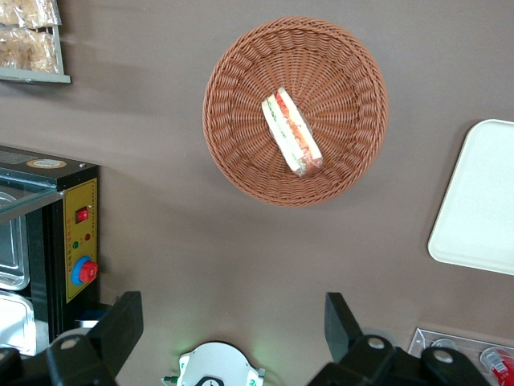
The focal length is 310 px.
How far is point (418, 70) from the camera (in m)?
0.503
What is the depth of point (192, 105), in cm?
56.0
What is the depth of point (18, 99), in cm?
59.2
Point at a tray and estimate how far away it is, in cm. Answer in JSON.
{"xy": [482, 202], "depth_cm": 55.2}
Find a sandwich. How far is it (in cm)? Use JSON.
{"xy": [292, 133], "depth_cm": 46.5}
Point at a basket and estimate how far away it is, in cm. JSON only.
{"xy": [241, 104], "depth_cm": 54.1}
